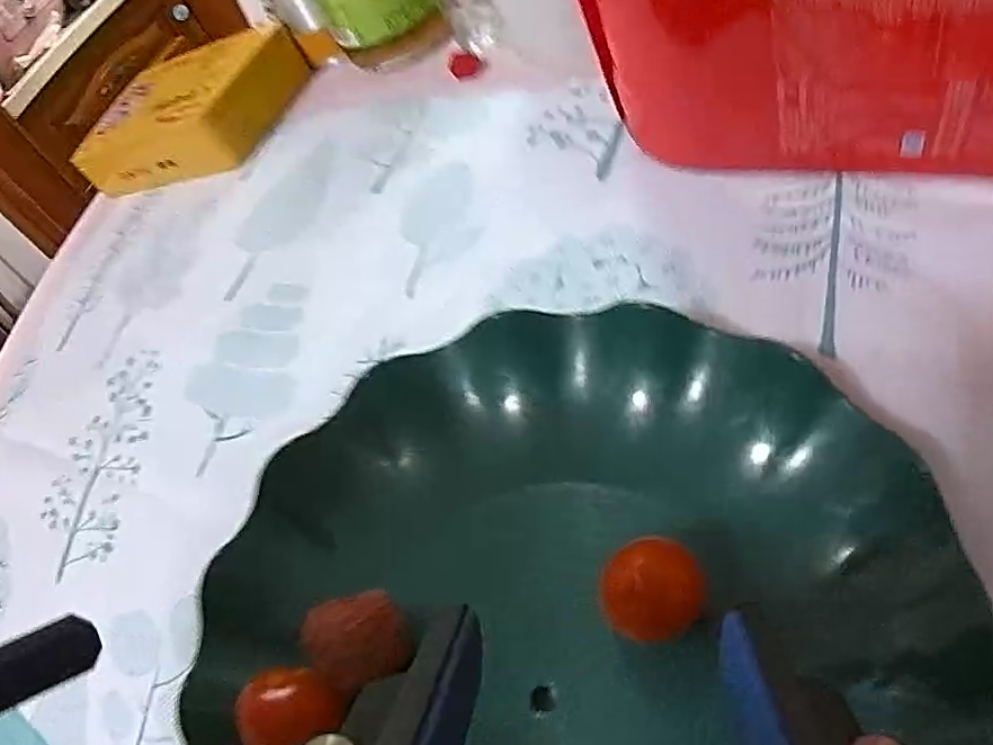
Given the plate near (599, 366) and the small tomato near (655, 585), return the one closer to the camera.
The small tomato.

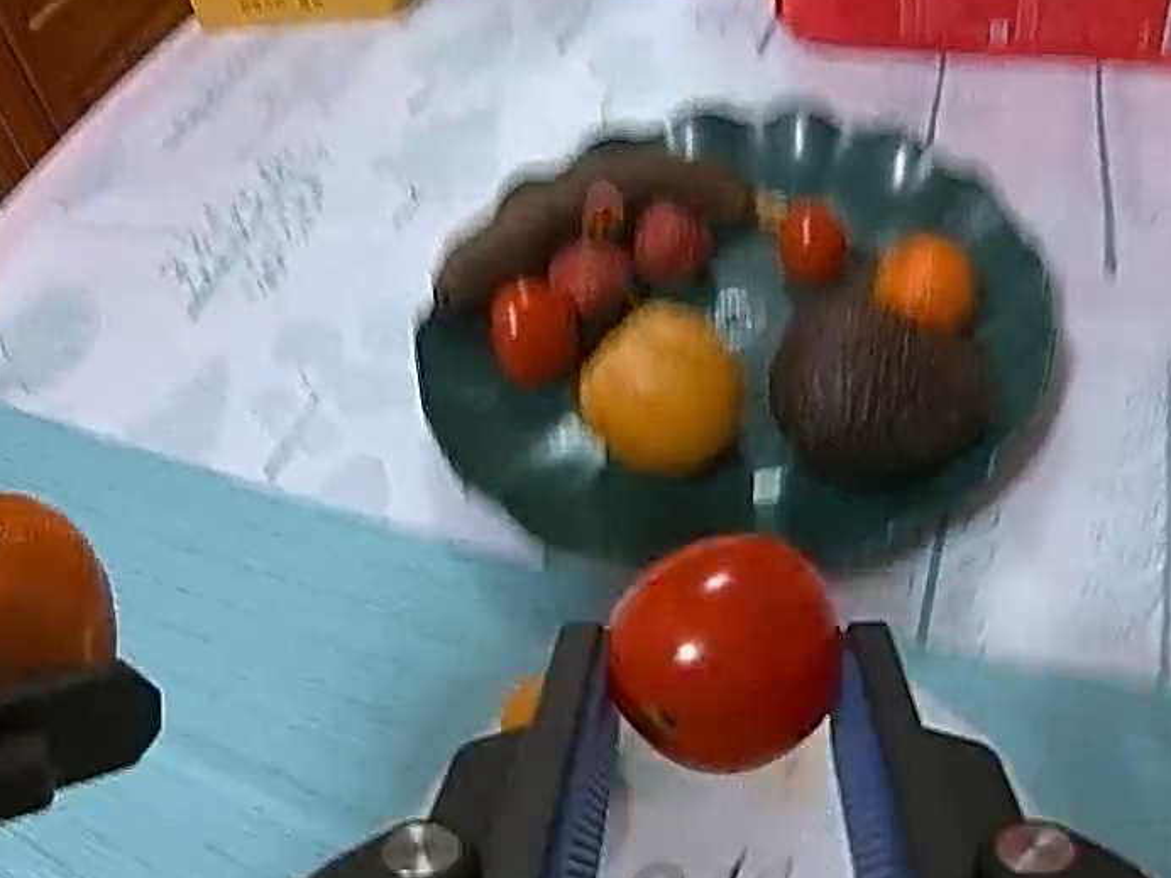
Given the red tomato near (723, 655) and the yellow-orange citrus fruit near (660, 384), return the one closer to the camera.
The red tomato.

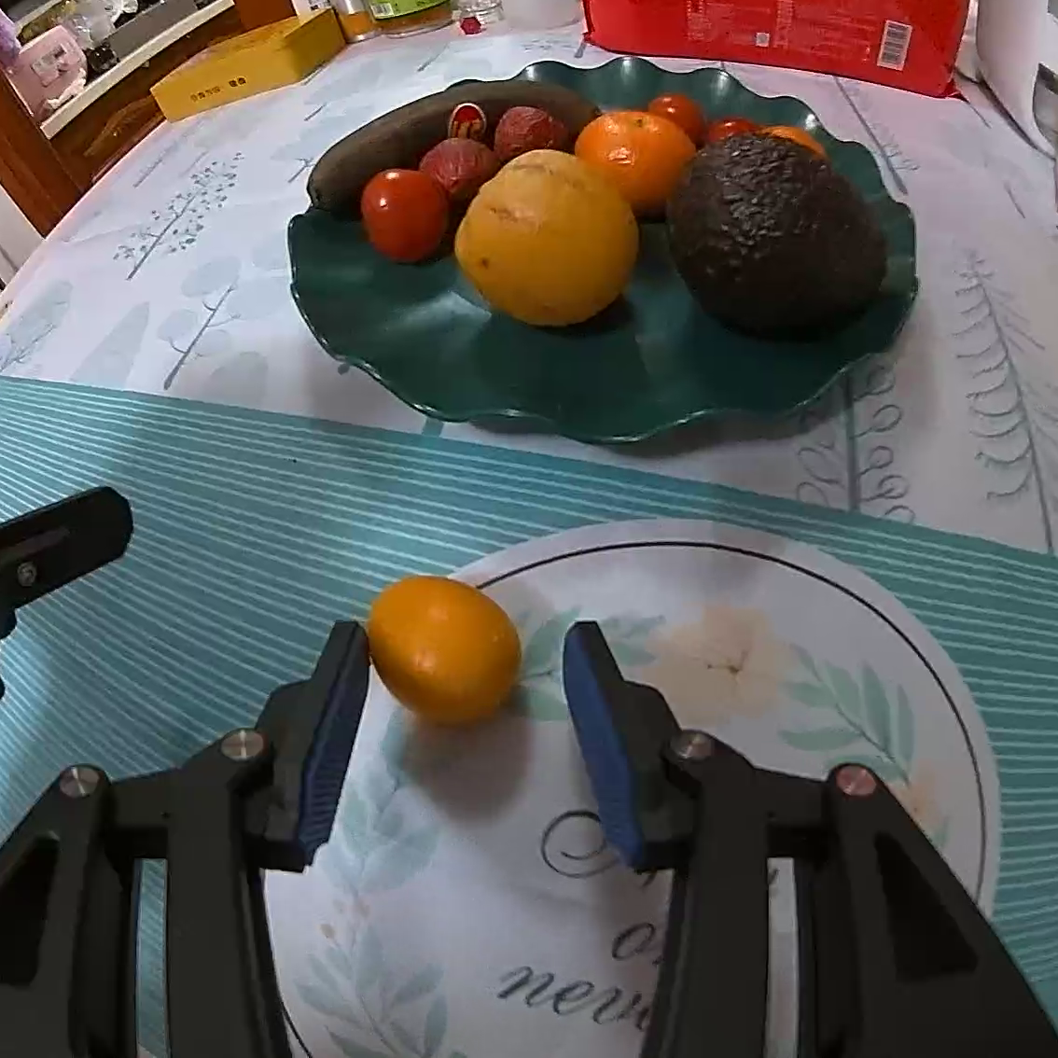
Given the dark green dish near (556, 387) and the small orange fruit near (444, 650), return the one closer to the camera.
The small orange fruit.

